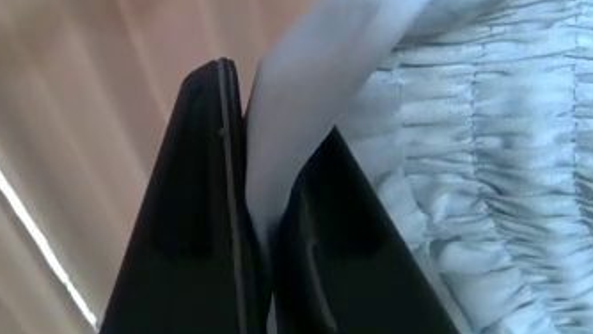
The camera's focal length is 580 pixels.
The spot at pixel (77, 96) lies at roughly 836mm from the camera.
Taking depth into account, the spot at pixel (142, 102) and the spot at pixel (41, 123) are 161mm apart.
Measured from the camera, the spot at pixel (41, 123) is 833mm away.
In this image, the depth of the spot at pixel (110, 105) is roughly 873mm.
The spot at pixel (96, 270) is at a depth of 1064mm.
